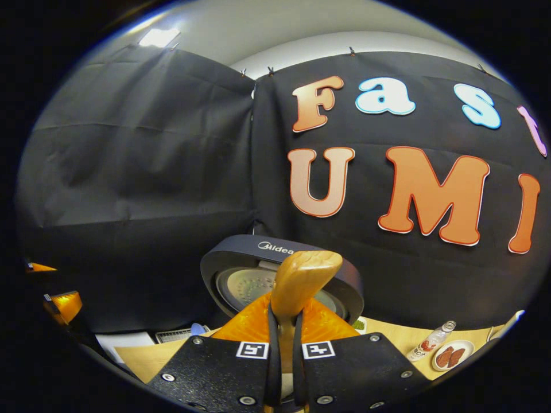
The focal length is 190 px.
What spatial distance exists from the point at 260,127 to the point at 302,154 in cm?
32.1

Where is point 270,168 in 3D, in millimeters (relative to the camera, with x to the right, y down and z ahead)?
(-28, -213, 889)

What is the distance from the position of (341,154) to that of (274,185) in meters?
0.364

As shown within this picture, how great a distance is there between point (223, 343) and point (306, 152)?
0.795 meters

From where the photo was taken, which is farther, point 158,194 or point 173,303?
point 173,303

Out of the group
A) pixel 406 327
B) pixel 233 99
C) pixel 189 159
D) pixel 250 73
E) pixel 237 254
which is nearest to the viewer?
pixel 237 254

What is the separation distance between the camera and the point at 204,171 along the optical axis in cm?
83.3

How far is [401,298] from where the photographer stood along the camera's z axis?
0.471 m

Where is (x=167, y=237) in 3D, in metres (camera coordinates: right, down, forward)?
(-0.504, 0.161, 0.744)

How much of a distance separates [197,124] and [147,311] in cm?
110.4

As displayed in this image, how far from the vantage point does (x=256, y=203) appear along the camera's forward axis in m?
0.929

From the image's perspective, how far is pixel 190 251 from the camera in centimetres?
84.6

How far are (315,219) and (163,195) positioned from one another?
67.6 centimetres

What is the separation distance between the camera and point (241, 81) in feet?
3.082

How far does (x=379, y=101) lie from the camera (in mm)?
515

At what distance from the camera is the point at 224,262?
0.194 metres

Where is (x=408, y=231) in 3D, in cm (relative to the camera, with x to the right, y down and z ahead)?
(43.7, 9.1, 48.8)

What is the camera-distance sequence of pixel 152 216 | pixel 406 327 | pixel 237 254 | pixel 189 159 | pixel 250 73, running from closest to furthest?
pixel 237 254, pixel 406 327, pixel 152 216, pixel 189 159, pixel 250 73

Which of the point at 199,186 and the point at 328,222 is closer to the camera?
the point at 328,222

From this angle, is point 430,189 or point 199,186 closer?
point 430,189

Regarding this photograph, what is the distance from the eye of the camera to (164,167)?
2.247 feet

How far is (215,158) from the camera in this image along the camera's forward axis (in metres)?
0.871

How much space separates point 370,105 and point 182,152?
0.831 m
